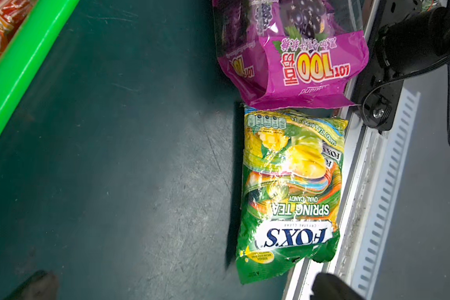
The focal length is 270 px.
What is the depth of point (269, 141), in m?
0.27
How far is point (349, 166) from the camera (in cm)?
33.4
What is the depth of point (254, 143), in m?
0.26
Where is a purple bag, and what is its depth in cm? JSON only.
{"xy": [290, 43], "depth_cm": 22.9}
